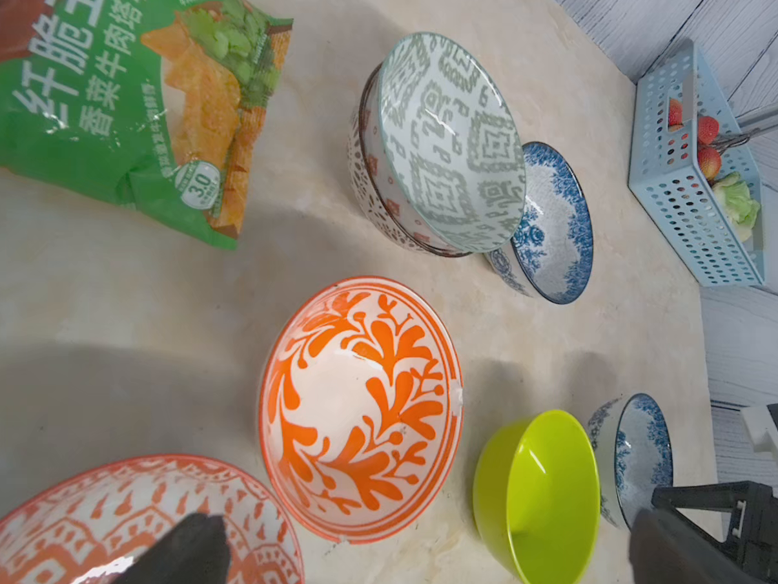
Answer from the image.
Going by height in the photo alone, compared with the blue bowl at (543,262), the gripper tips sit lower.
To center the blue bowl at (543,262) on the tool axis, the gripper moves 0.110 m right and 0.068 m down.
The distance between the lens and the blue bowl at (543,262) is 0.362 m.
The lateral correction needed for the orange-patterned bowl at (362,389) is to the left.
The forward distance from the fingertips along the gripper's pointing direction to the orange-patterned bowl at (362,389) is 0.132 m.
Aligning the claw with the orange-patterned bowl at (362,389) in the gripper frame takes 0.028 m left and 0.080 m down.
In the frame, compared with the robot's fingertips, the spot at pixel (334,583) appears lower.
